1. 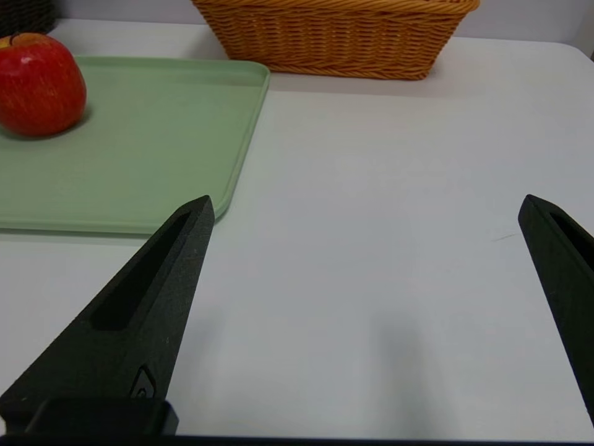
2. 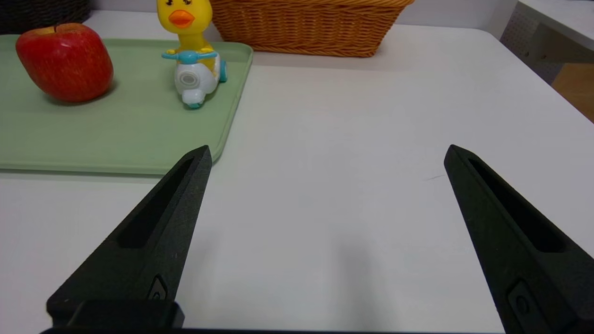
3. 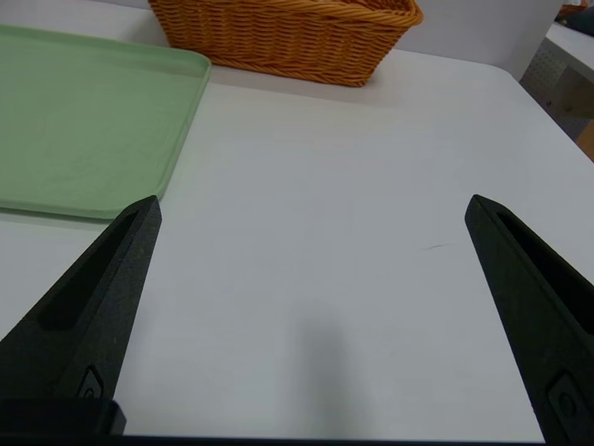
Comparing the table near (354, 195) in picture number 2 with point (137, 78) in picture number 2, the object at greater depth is point (137, 78) in picture number 2.
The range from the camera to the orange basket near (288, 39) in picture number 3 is 16 inches.
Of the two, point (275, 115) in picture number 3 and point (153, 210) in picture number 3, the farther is point (275, 115) in picture number 3.
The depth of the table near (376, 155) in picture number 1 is 13 inches.
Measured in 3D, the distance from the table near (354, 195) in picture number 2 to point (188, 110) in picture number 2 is 8 inches.
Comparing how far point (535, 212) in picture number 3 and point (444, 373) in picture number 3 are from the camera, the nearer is point (444, 373) in picture number 3.
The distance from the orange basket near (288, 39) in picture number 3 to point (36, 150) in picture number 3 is 10 inches.
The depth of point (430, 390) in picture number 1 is 7 inches.
